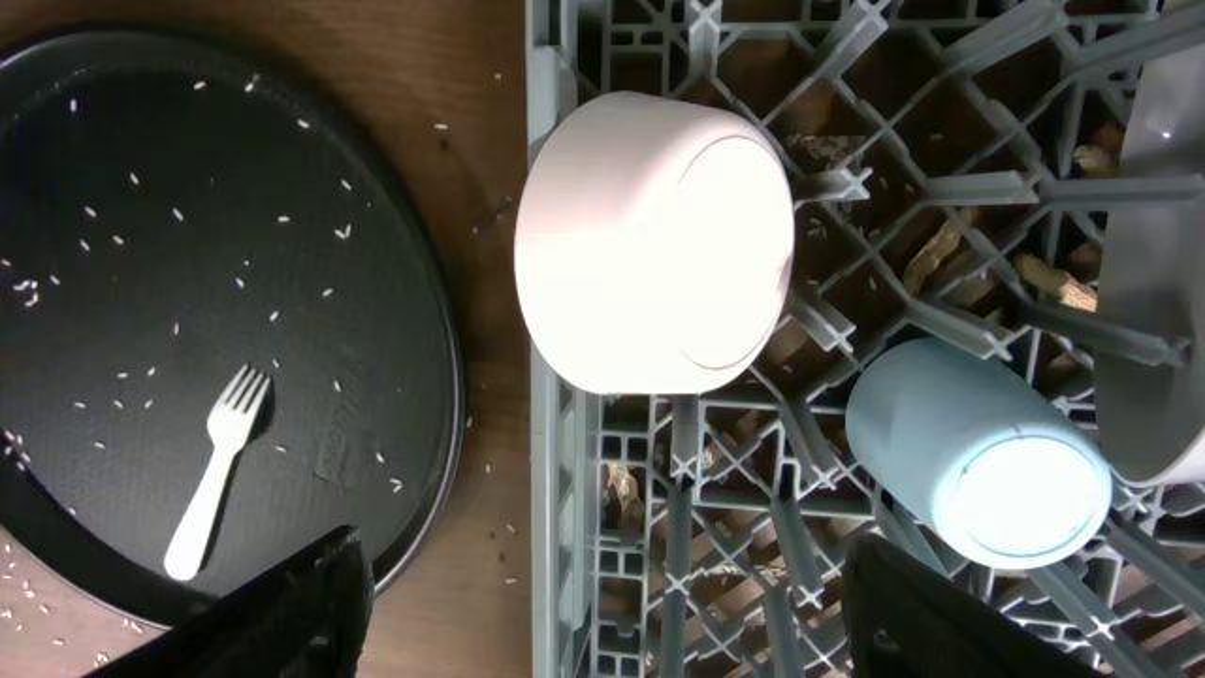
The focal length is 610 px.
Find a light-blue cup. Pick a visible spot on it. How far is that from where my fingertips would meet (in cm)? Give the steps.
Where the fingertips would meet: pixel (596, 562), depth ≈ 9.5 cm
Light-blue cup: pixel (964, 443), depth ≈ 20.5 cm
Forward = object depth − fingertip depth = 20.5 − 9.5 = 11.0 cm
Right of the fingertips ≈ 12.4 cm
Down from the fingertips ≈ 0.1 cm
Straight-line distance = √(forward² + right² + down²) = √(11.0² + 12.4² + 0.1²) = 16.6 cm
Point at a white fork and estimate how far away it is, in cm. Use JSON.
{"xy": [236, 407], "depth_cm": 36.1}
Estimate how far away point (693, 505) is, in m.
0.32
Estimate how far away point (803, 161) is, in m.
0.29
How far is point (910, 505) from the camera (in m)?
0.23
